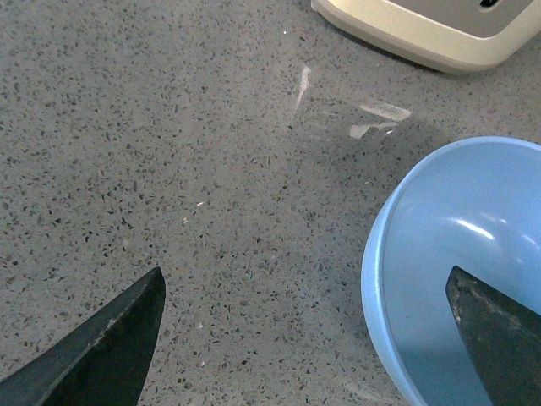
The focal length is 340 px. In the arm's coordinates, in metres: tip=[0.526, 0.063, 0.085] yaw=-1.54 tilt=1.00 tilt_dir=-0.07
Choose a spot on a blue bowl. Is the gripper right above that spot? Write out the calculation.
Blue bowl: at (465, 211)
Where the gripper would land: (261, 315)
Gap right in the picture ~ 0.109 m
Gap up in the picture ~ 0.057 m
Picture right, in the arm's axes = (cos(yaw), sin(yaw)) = (cos(-1.54), sin(-1.54)) = (0.031, -1.000)
Picture up, in the arm's axes = (-sin(yaw), cos(yaw)) = (1.000, 0.031)
Move = gap right * picture right + gap up * picture up = 0.109 * (0.031, -1.000) + 0.057 * (1.000, 0.031) = (0.060, -0.107) m
New position = tip + move = (0.526, 0.063) + (0.060, -0.107) = (0.586, -0.044) m
Length of the move = sqrt(0.060**2 + (-0.107)**2) = 0.123 m
Lined up (within 0.02 m)? 0.123 >= 0.02, so no
